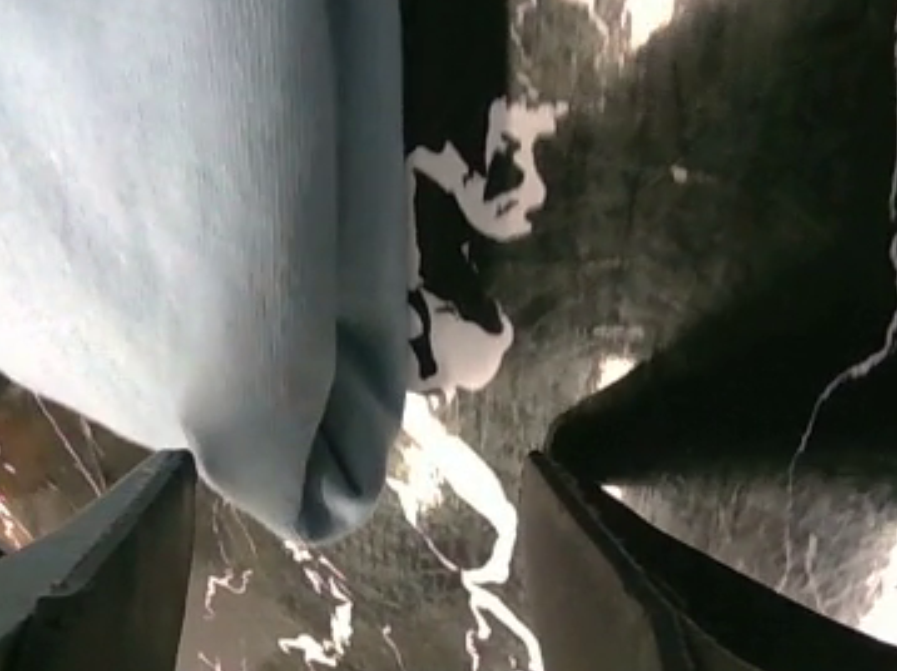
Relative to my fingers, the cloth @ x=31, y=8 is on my left.
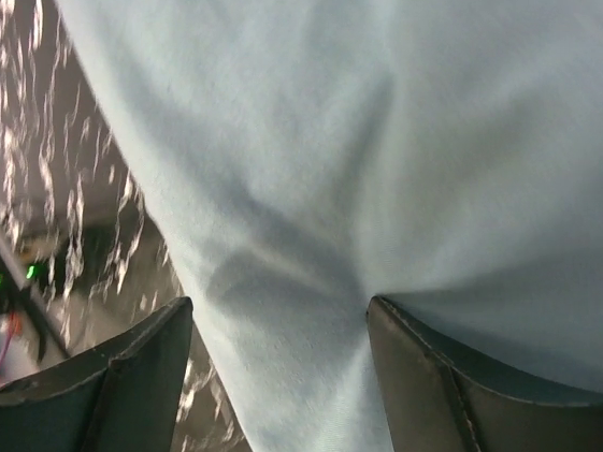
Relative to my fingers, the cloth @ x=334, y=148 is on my right.
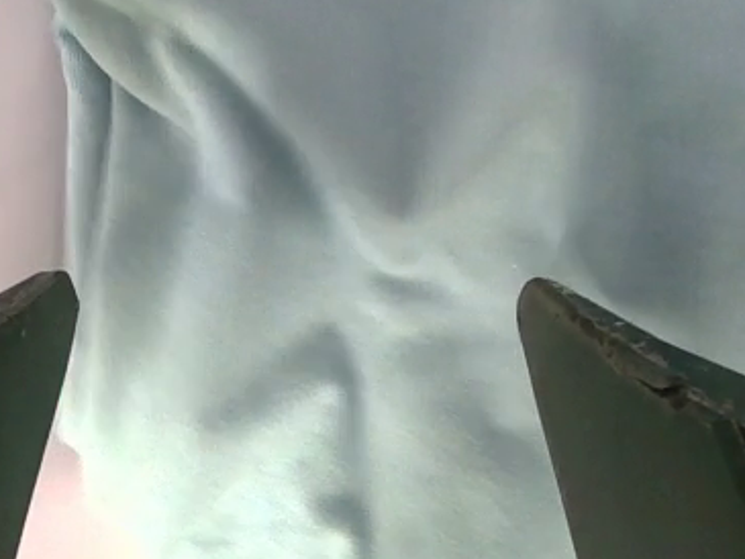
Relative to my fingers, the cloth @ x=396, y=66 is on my right.
